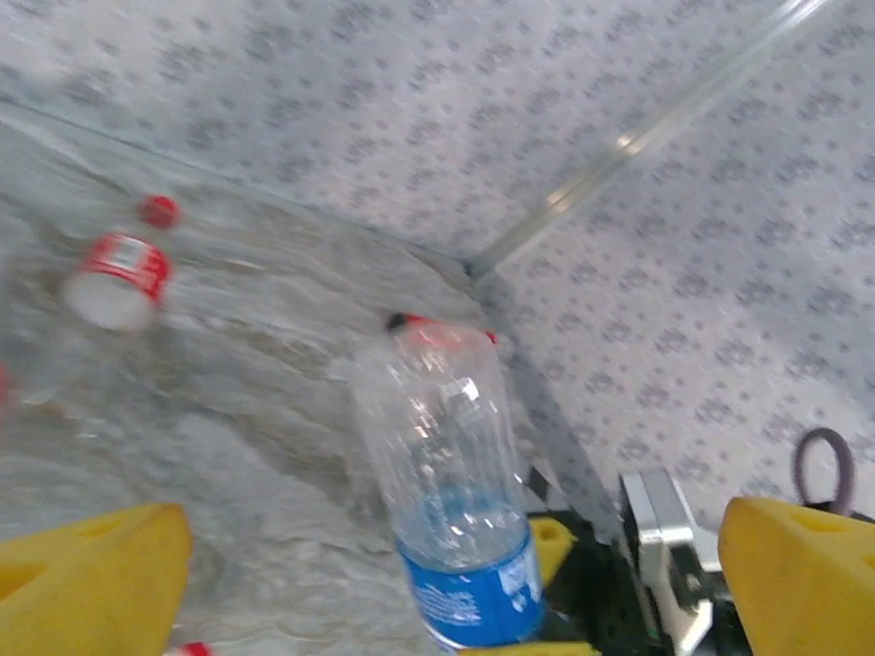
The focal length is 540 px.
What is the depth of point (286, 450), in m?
0.49
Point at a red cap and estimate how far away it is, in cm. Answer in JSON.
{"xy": [159, 211], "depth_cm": 48.0}
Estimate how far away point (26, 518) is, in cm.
32.5
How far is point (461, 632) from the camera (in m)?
0.24
